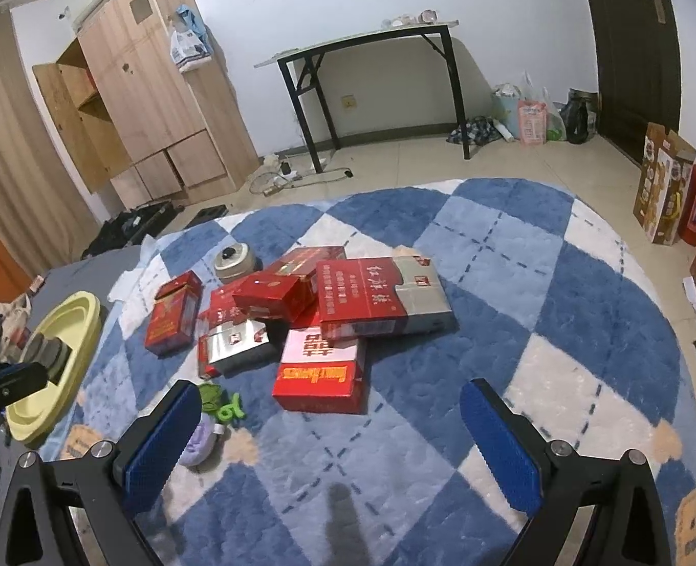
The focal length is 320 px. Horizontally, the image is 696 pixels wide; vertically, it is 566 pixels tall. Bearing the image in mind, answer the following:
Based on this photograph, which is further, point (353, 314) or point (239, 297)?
point (239, 297)

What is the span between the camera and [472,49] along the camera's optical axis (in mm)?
1469

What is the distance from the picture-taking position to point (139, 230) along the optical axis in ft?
5.703

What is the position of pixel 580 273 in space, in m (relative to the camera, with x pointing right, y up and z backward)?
(0.219, 0.011, -0.244)

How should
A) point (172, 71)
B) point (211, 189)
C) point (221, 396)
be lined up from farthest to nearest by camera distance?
point (211, 189) > point (172, 71) > point (221, 396)

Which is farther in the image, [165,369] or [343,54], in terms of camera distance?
[343,54]

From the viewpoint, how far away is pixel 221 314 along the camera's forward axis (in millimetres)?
309

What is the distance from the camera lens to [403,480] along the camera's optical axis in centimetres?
18.0

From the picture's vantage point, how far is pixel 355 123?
1998 mm

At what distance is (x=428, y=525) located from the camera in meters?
0.153

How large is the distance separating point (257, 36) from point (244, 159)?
90.5 cm

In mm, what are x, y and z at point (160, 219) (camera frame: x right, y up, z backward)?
(-1267, 445, -1892)

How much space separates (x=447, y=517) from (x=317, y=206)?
0.404 metres

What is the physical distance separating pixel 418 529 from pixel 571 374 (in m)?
0.152

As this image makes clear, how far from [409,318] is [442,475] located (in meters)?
0.118

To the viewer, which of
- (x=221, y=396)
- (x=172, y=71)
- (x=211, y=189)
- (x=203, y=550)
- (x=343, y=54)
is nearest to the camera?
(x=203, y=550)

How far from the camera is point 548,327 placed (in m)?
0.222

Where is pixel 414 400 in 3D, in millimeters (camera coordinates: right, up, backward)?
(49, -85, -219)

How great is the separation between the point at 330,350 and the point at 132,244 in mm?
1967

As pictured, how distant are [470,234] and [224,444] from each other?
31.2cm

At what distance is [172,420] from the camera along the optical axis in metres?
0.080

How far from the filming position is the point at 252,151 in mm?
2176

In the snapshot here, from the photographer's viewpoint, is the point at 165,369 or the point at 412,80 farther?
the point at 412,80
